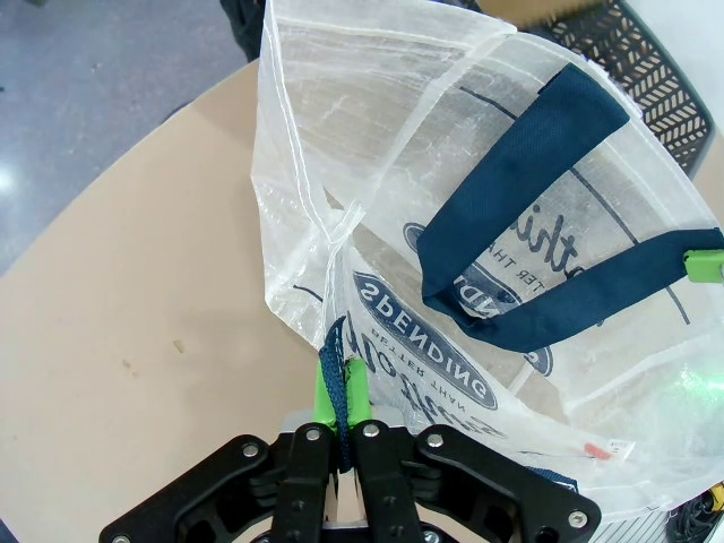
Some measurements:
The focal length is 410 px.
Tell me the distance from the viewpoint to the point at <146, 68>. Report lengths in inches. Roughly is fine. 49in
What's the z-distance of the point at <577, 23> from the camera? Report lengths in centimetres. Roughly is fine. 41cm
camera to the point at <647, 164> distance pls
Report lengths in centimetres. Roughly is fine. 16cm
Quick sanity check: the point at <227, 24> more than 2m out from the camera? no
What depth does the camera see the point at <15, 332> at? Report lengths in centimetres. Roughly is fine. 32cm
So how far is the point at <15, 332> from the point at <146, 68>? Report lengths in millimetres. 1320mm
